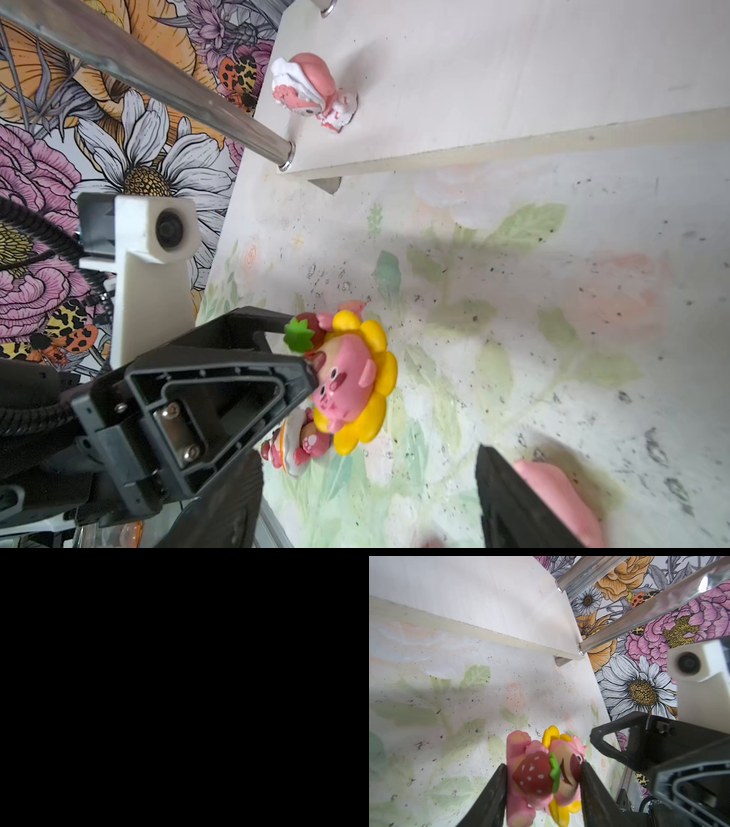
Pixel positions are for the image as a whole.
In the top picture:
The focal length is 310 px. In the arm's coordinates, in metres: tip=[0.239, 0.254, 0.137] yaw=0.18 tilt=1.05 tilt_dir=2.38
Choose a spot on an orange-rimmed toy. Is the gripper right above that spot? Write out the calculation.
Orange-rimmed toy: at (298, 443)
Spot straight below the gripper: (518, 430)
Gap right in the picture ≈ -0.175 m
Gap up in the picture ≈ -0.017 m
Picture right, in the arm's axes = (cos(yaw), sin(yaw)) = (cos(0.18), sin(0.18)) = (0.984, 0.179)
Picture up, in the arm's axes = (-sin(yaw), cos(yaw)) = (-0.179, 0.984)
Move = gap right × picture right + gap up × picture up = -0.175 × (0.984, 0.179) + (-0.017) × (-0.179, 0.984) = (-0.169, -0.048) m
Target = tip + move = (0.239, 0.254) + (-0.169, -0.048) = (0.070, 0.206) m
Length of the move = √((-0.169)² + (-0.048)²) = 0.176 m
Lined up (within 0.02 m)? 0.176 ≥ 0.02, so no
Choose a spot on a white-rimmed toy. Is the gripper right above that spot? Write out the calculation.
White-rimmed toy: at (312, 92)
Spot straight below the gripper: (518, 430)
Gap right in the picture ≈ -0.070 m
Gap up in the picture ≈ 0.212 m
Picture right, in the arm's axes = (cos(yaw), sin(yaw)) = (cos(0.18), sin(0.18)) = (0.984, 0.179)
Picture up, in the arm's axes = (-sin(yaw), cos(yaw)) = (-0.179, 0.984)
Move = gap right × picture right + gap up × picture up = -0.070 × (0.984, 0.179) + 0.212 × (-0.179, 0.984) = (-0.107, 0.196) m
Target = tip + move = (0.239, 0.254) + (-0.107, 0.196) = (0.132, 0.450) m
Length of the move = √((-0.107)² + 0.196²) = 0.223 m
Lined up (within 0.02 m)? 0.223 ≥ 0.02, so no
